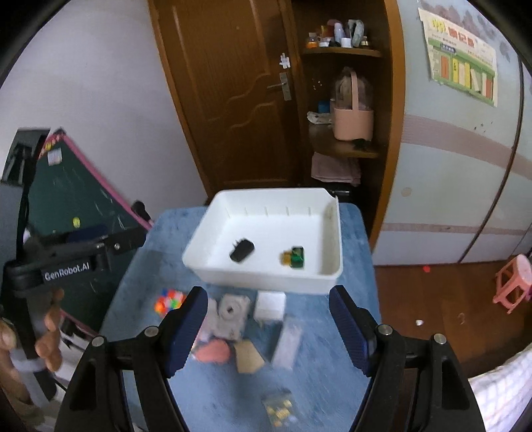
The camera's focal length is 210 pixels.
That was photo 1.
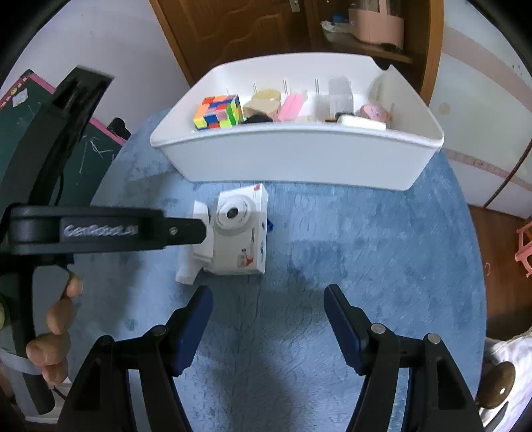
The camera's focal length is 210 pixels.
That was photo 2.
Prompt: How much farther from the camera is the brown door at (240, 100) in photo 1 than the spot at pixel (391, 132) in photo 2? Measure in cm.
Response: 96.0 centimeters

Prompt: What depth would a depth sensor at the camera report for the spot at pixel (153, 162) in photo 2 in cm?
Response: approximately 29.8 centimeters

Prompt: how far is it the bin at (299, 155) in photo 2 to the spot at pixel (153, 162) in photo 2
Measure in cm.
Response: approximately 26.4 centimeters

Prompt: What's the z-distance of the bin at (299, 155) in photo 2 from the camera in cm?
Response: approximately 17.5 centimeters

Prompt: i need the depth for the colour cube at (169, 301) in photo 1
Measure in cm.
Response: approximately 35.6 centimeters

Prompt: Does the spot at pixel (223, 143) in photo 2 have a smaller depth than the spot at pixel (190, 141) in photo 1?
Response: yep

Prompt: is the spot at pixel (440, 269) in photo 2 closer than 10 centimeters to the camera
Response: nope

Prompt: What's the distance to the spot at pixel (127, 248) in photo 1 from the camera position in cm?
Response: approximately 20.4 centimeters

